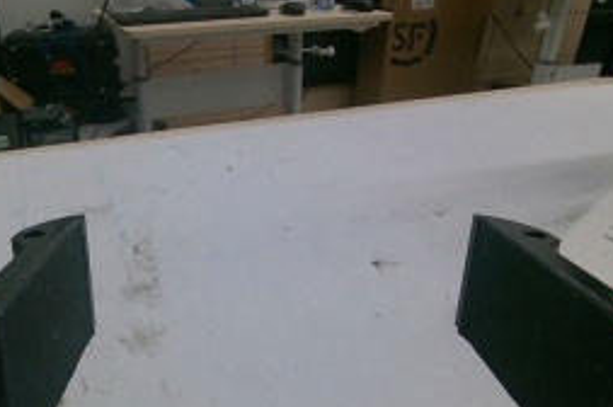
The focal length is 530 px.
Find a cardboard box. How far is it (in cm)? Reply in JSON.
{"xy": [420, 54], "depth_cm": 244.4}
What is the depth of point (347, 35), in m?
2.545
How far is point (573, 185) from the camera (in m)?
0.352
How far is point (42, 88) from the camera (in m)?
2.479
